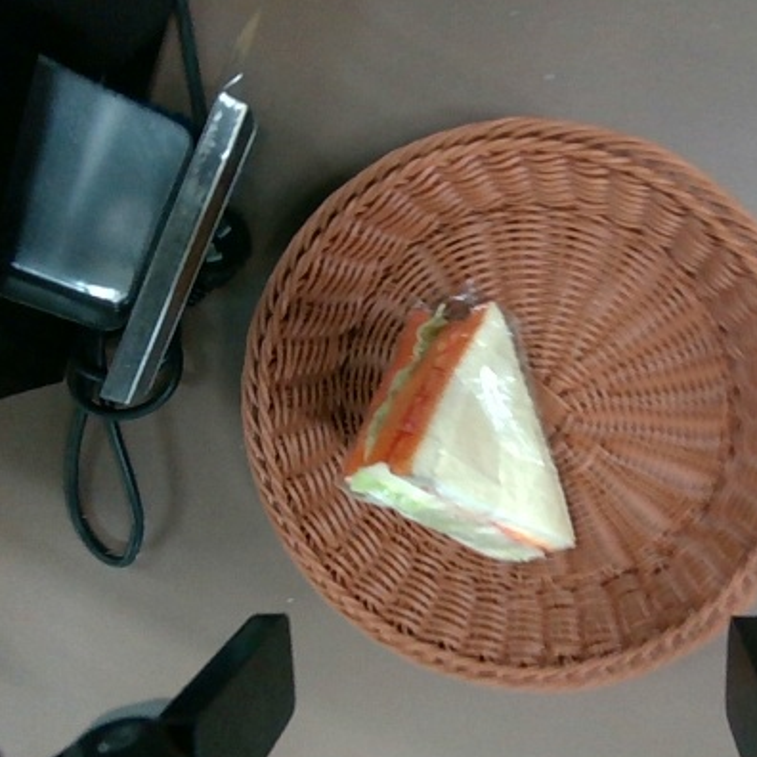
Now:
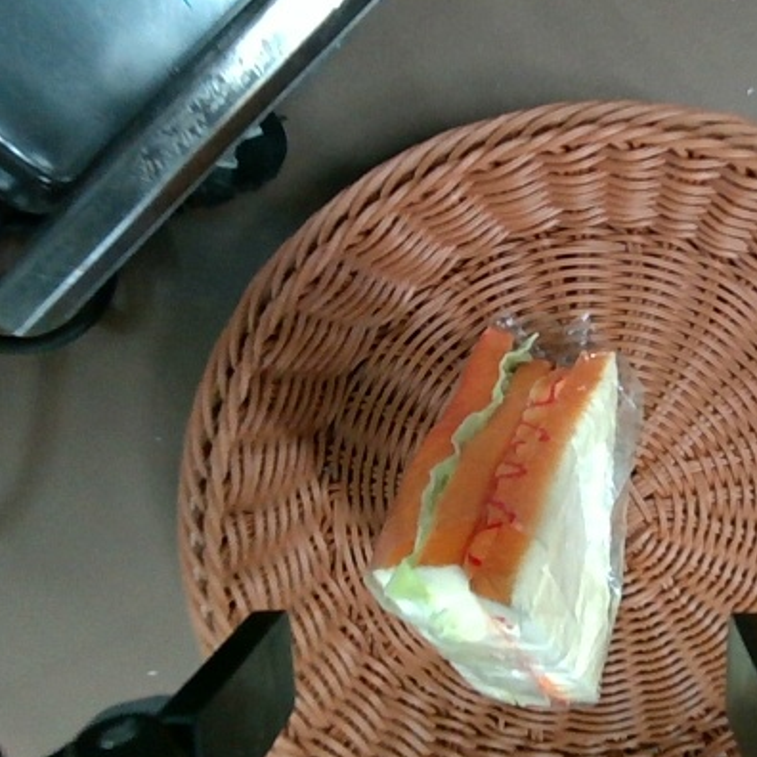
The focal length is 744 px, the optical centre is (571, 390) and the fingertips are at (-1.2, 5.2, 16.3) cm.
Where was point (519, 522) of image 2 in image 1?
[416, 428]
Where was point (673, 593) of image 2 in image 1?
[605, 455]
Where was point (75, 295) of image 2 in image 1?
[149, 372]
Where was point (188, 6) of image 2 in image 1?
[158, 170]
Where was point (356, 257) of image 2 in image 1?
[307, 292]
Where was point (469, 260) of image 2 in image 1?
[390, 267]
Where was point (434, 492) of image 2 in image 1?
[376, 425]
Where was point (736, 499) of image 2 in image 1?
[627, 376]
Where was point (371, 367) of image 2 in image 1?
[353, 360]
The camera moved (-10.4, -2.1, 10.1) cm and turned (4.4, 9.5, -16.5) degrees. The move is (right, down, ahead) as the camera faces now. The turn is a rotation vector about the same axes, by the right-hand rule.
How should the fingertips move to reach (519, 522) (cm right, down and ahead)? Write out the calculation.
Same point in image 1: (416, 428)
Lens distortion: small
Without the rotation = (416, 428) rotated by (-4.4, -9.5, 16.5) degrees = (269, 422)
Shift in x = 269 - 519 = -250 px
Pixels from centre = 269 - 571 = -302 px
Depth = (focal length * move right - pixels from centre * move ahead) / shift = (744 * (-10.4) - (-302) * 10.1) / (-250) = (-7737.6 - (-3050.2)) / (-250) = -4687.4 / (-250) = 18.7 cm
Right of the camera = (x - centre x) * depth / focal length = (519 - 571) * 18.7 / 744 = -1.3 cm
Down from the camera = (y - centre y) * depth / focal length = (522 - 390) * 18.7 / 744 = 3.3 cm
From the fingertips = (right, down, depth) - fingertips = (-1.3, 3.3, 18.7) - (-1.2, 5.2, 16.3) = (-0.1, -1.9, 2.4) cm
Would closing now pinch that exact spot? no
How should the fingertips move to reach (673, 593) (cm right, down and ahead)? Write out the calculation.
Same point in image 1: (605, 455)
Lens distortion: small
Without the rotation = (605, 455) rotated by (-4.4, -9.5, 16.5) degrees = (454, 502)
Shift in x = 454 - 673 = -219 px
Pixels from centre = 454 - 571 = -117 px
Depth = (focal length * move right - pixels from centre * move ahead) / shift = (744 * (-10.4) - (-117) * 10.1) / (-219) = (-7737.6 - (-1181.7)) / (-219) = -6555.9 / (-219) = 29.9 cm
Right of the camera = (x - centre x) * depth / focal length = (673 - 571) * 29.9 / 744 = 4.1 cm
Down from the camera = (y - centre y) * depth / focal length = (593 - 390) * 29.9 / 744 = 8.2 cm
From the fingertips = (right, down, depth) - fingertips = (4.1, 8.2, 29.9) - (-1.2, 5.2, 16.3) = (5.3, 3.0, 13.6) cm
Would closing now pinch that exact spot? no
